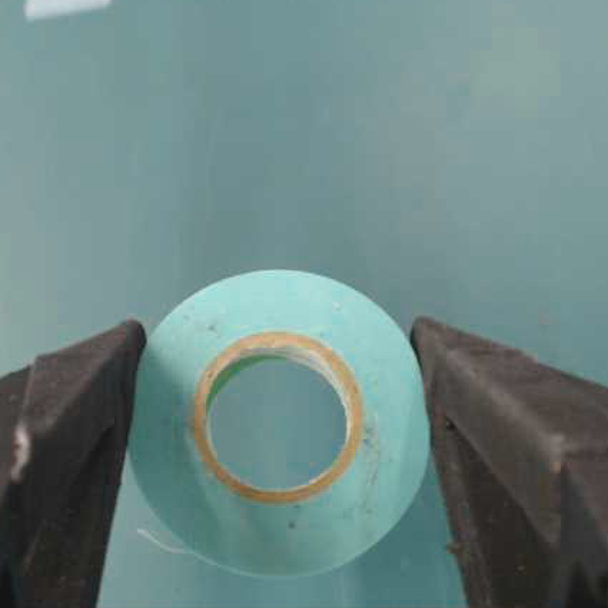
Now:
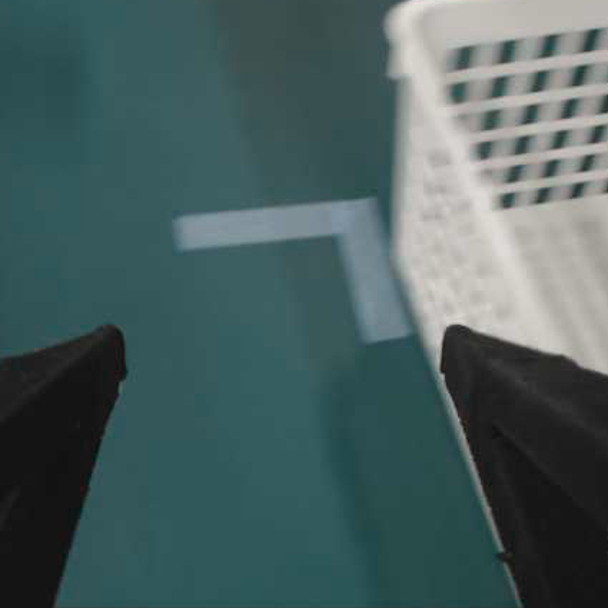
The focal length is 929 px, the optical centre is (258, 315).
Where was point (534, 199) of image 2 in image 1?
out of view
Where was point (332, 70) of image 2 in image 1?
out of view
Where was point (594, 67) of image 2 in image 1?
out of view
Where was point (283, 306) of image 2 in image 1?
out of view
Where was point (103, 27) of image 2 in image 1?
out of view
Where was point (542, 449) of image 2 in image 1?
on the gripper
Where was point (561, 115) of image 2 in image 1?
out of view
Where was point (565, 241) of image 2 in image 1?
out of view
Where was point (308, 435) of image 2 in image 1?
out of view
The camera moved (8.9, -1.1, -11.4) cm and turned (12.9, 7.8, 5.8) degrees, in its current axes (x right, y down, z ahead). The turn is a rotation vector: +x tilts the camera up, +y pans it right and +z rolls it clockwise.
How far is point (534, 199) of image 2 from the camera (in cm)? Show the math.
Match in image 1: out of view, so can't triangulate
Depth by eye: about 39.2 cm
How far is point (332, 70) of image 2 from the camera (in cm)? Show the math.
Match in image 1: out of view, so can't triangulate
Depth by eye: about 45.7 cm
